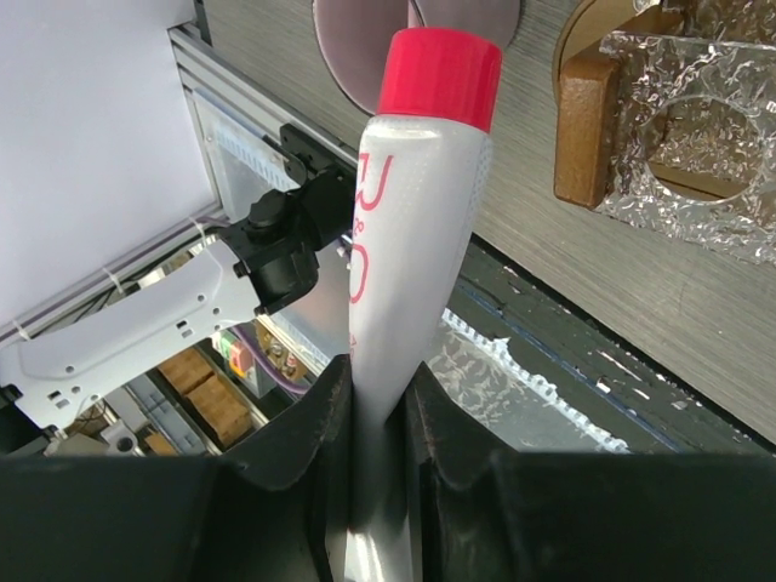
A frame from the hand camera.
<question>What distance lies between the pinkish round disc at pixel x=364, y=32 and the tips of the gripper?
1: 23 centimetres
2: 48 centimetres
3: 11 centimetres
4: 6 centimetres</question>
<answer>1</answer>
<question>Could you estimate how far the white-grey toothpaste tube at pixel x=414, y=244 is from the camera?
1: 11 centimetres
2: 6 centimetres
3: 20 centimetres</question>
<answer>1</answer>
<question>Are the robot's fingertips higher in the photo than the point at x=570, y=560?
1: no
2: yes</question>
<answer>2</answer>
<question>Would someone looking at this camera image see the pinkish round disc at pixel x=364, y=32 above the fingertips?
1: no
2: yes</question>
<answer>2</answer>
